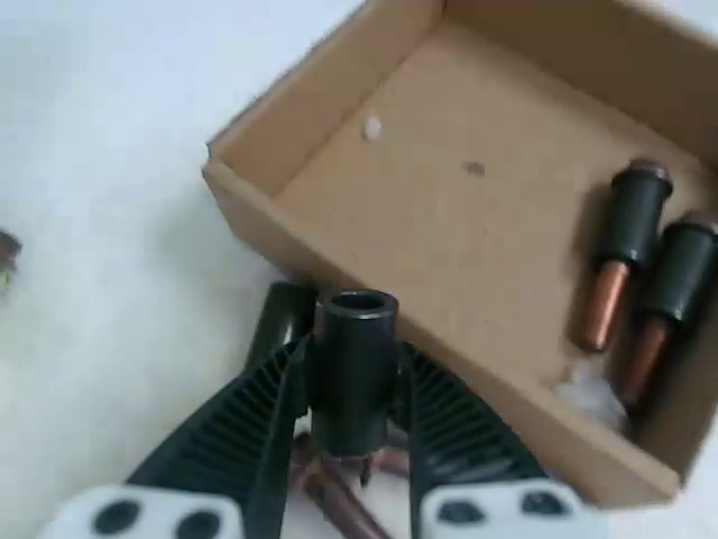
**Question:** Measure the width of the sleeve from the image. In cm, please. Number only.
**Answer:** 2.1

**Question:** longest dimension the sleeve
In cm, please. Number only.
**Answer:** 4.0

**Question:** Say which is nearer to the lens: the sleeve or the cardboard box.
**Answer:** sleeve

